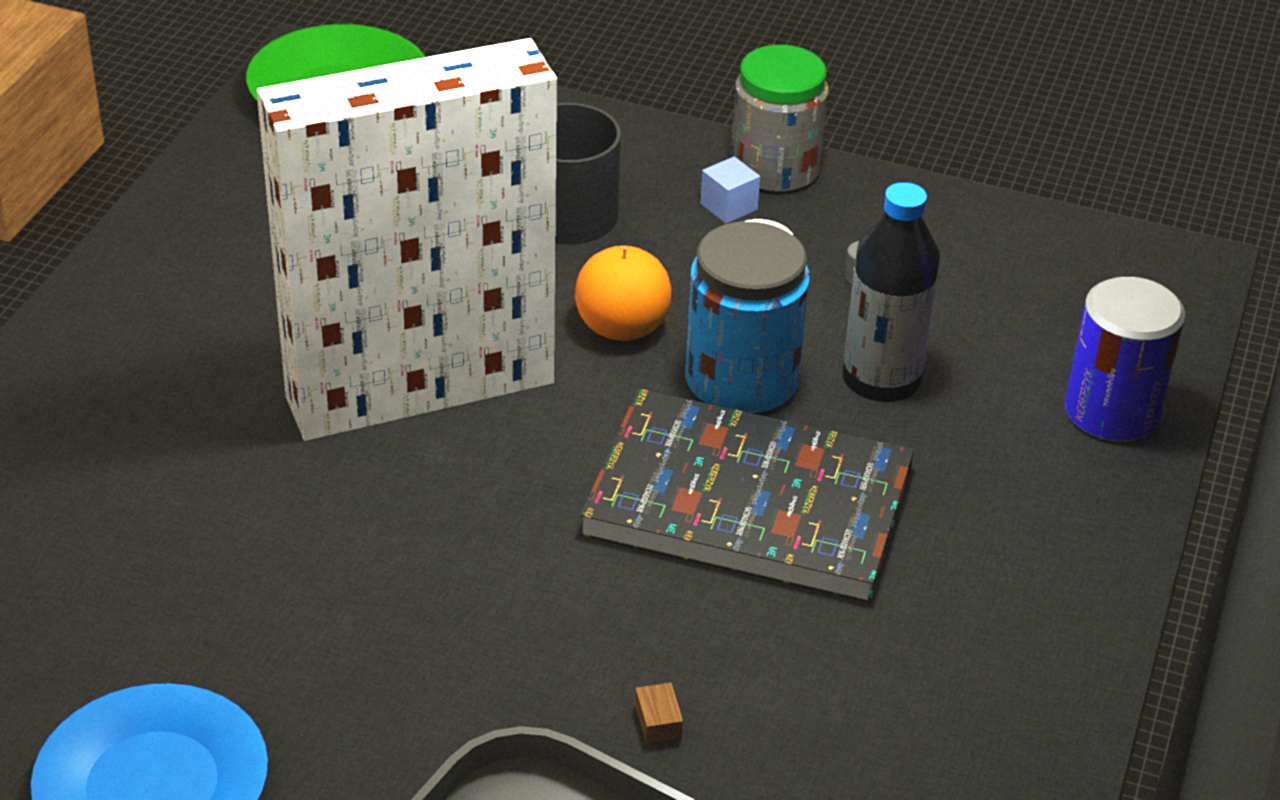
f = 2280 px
Could you tell me whether the bottle at [892, 300] would fit into a gap 0.1m wide?
(1) Yes
(2) No

1

Any idea how wide the jar at [747, 317] is?
(1) 0.2m
(2) 0.1m

2

Find the depth of the bottle at [892, 300].
(1) 14.5m
(2) 3.5m
(3) 1.7m
(4) 7.1m

3

I want to know how far the cube at [730, 189] is from the camera.
(1) 1.9m
(2) 1.1m

1

